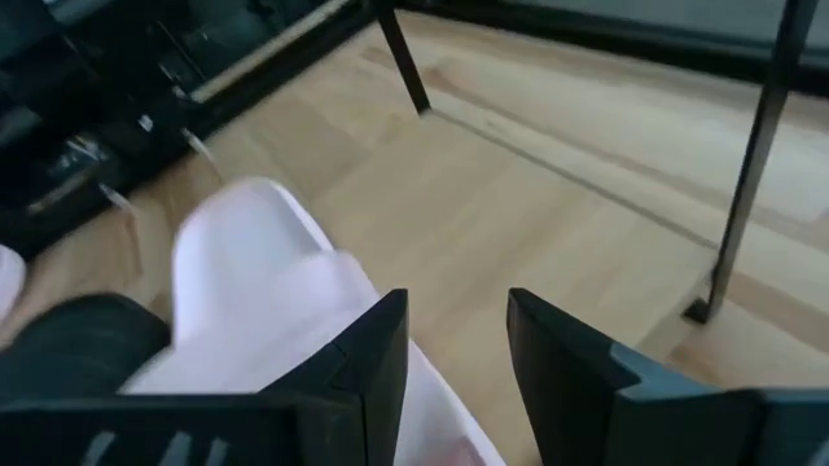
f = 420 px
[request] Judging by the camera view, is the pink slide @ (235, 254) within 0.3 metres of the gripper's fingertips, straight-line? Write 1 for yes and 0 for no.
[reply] 1
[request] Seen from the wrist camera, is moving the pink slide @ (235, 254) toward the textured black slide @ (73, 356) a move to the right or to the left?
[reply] Left.
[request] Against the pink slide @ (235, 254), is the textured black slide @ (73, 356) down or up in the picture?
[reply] Down.
